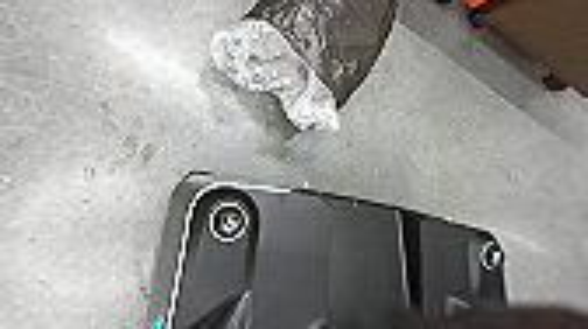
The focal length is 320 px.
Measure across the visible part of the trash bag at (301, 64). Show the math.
True size ≈ 34.5 cm
Endpoints: (218, 64), (372, 64)
Size in pixels = 372 − 218 = 154 px
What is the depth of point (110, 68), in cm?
68.8
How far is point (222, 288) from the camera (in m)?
0.436
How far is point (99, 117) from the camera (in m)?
0.674
